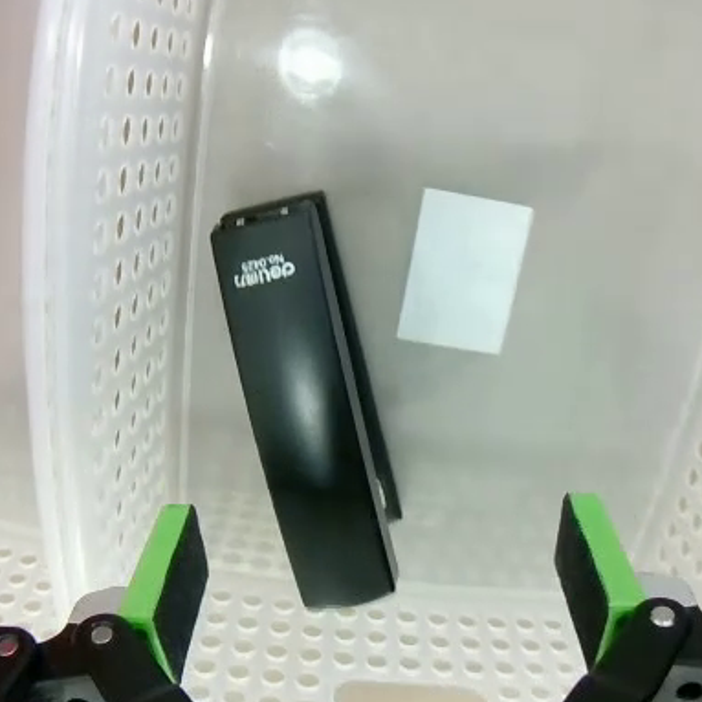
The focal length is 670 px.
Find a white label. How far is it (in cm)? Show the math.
Pixel: (470, 239)
Edges: (451, 346), (479, 199)
Span in pixels = √((479 - 451)² + (346 - 199)²) = 150 px
Physical span ≈ 4.9 cm
Depth = focal length × physical span / span in pixels = 670 × 4.9 / 150 = 21.9 cm
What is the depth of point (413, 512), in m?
0.24
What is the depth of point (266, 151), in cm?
20.0
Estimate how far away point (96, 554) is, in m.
0.17
